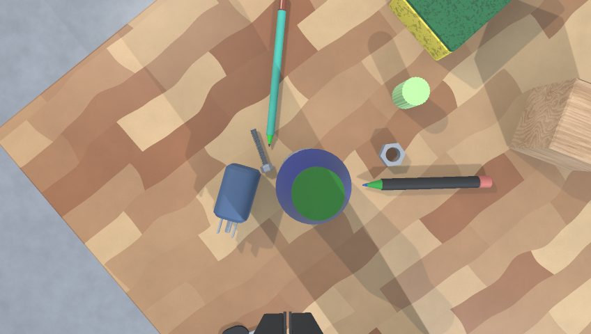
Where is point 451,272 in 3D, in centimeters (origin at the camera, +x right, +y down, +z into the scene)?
(14.2, 9.6, 35.7)

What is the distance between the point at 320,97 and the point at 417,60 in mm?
92

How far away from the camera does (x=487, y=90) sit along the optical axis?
0.349m

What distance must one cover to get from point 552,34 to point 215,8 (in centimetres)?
29.9

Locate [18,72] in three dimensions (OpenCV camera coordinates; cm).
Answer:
(-66.2, -22.7, 93.4)

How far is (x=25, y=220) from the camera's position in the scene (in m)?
0.953

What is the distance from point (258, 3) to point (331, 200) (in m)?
0.209

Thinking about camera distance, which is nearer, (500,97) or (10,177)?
(500,97)

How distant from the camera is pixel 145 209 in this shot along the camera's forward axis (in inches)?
13.73

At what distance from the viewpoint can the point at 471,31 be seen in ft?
1.008

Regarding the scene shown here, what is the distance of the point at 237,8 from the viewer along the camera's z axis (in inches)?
13.43

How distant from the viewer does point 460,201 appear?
0.354 meters

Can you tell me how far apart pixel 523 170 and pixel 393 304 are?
0.170 m

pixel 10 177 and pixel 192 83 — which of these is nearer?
pixel 192 83

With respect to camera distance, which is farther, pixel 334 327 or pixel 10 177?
pixel 10 177

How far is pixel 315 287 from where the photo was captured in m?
0.355

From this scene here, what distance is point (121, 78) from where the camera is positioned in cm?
34.2
